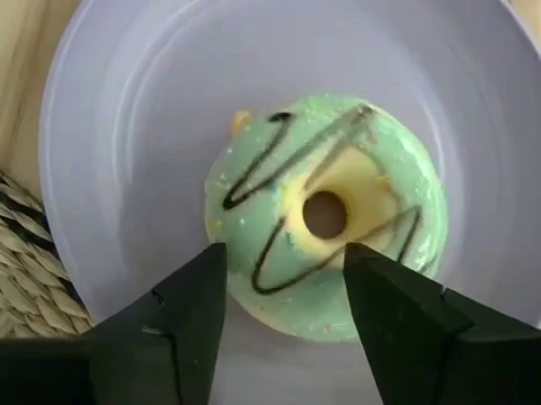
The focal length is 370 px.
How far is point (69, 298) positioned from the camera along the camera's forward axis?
0.121 m

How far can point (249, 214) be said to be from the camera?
111 mm

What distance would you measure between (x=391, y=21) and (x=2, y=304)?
0.187 m

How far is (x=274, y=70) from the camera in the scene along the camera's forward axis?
0.151 metres

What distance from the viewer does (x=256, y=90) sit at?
14.8 centimetres

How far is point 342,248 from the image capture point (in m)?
0.118

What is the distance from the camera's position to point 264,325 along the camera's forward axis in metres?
0.132

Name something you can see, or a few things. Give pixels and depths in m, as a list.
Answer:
- white-green donut [326, 214]: 0.129 m
- lavender plate [125, 134]: 0.129 m

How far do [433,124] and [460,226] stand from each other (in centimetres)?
4.7

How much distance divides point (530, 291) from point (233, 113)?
13.2 cm

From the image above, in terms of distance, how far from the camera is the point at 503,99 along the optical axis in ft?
0.521

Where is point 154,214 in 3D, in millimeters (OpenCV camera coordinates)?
(-42, 4, 131)

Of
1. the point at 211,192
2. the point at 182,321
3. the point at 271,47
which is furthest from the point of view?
the point at 271,47

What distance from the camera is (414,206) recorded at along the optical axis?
0.399 feet

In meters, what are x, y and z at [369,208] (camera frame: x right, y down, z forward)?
(0.032, 0.002, 0.121)

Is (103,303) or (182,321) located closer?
(182,321)

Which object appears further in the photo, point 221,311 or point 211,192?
point 211,192

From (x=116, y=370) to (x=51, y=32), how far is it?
14.8cm
